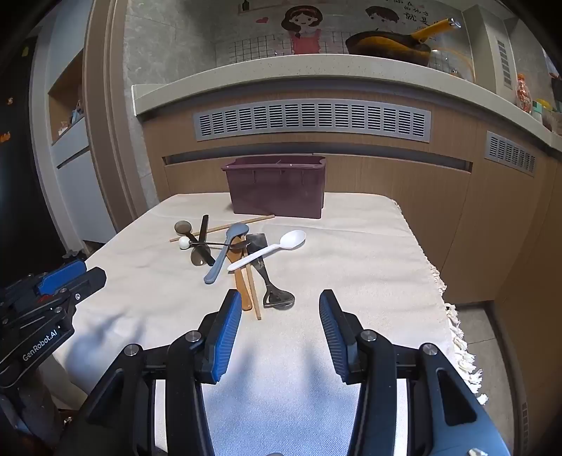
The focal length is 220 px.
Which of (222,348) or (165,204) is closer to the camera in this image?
(222,348)

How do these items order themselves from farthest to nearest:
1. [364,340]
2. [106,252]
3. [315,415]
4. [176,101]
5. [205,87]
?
1. [176,101]
2. [205,87]
3. [106,252]
4. [315,415]
5. [364,340]

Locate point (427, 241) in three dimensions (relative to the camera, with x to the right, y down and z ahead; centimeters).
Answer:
(41.7, 0.9, 50.8)

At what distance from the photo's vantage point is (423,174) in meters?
0.425

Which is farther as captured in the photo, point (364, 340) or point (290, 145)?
point (290, 145)

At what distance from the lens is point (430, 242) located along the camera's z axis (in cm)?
50.8

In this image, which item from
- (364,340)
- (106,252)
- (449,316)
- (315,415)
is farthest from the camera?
(106,252)

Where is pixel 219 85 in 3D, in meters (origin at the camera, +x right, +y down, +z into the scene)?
(-0.139, -0.352, 0.392)

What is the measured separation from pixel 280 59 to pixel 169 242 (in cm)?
43.3

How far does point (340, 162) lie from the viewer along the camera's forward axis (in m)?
0.468

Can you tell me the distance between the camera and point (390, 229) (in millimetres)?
347

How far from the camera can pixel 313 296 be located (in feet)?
0.776

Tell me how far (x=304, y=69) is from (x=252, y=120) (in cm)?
17.5

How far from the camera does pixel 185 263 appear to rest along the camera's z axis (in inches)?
11.90

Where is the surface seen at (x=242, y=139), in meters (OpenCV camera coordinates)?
(-0.091, -0.240, 0.483)

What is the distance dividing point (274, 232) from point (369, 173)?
280mm

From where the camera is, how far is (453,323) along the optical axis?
0.174 m

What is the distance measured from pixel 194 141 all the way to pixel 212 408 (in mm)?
573

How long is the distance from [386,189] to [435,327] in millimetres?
380

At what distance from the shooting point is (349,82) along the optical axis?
0.361m

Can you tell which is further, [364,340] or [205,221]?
[205,221]

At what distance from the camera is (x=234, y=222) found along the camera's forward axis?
0.402 meters

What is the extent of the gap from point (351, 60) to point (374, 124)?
15.5 centimetres
